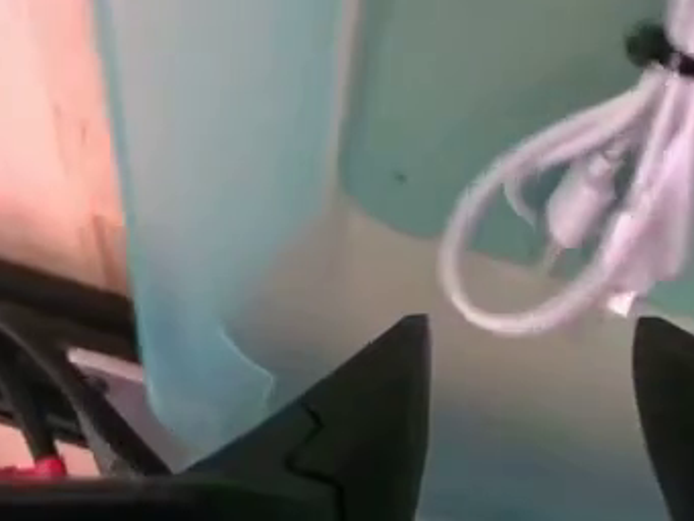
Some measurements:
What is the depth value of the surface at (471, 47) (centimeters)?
14.7 centimeters
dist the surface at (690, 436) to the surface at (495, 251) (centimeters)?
10.8 centimeters
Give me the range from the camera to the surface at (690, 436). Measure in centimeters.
7.7 centimeters
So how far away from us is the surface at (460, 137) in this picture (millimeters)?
164 millimeters
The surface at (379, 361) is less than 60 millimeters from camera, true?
nope
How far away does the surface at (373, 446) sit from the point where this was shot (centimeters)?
6.9 centimeters
